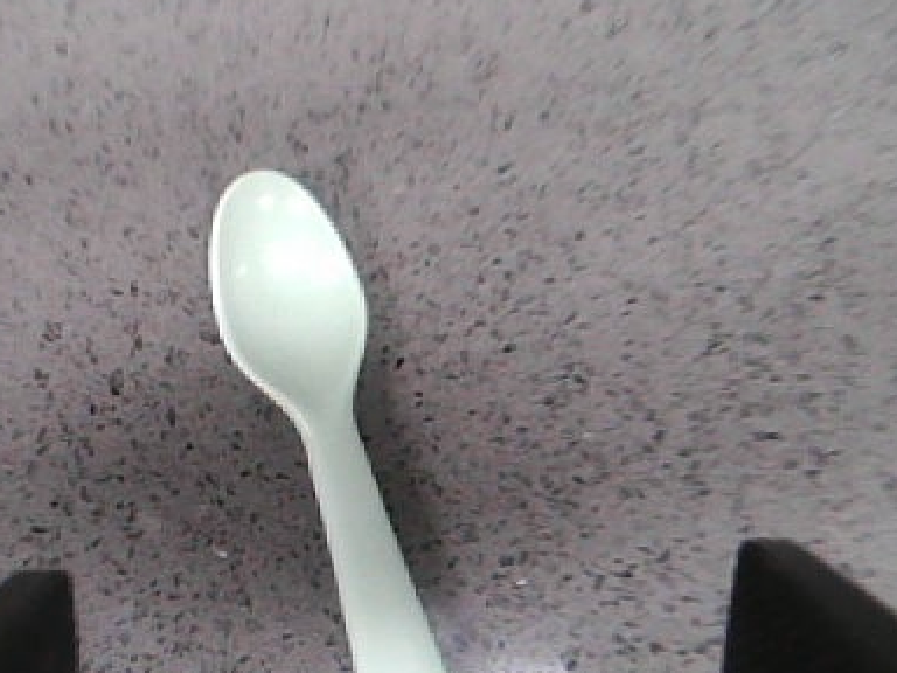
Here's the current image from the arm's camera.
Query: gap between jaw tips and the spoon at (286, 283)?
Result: 0.147 m, roughly.
